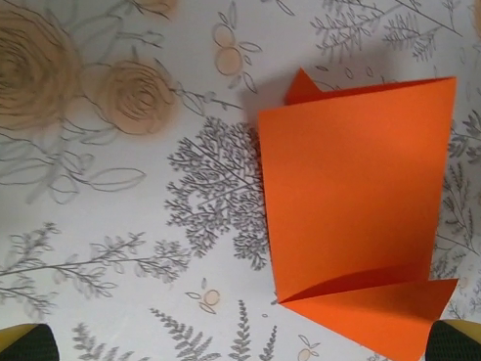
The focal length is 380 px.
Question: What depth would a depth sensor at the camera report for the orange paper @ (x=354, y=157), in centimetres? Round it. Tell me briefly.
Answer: That's 18 cm.

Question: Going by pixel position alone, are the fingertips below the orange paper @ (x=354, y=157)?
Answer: Yes.

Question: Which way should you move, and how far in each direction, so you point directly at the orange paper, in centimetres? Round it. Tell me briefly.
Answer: About 6 cm right and 1 cm up.

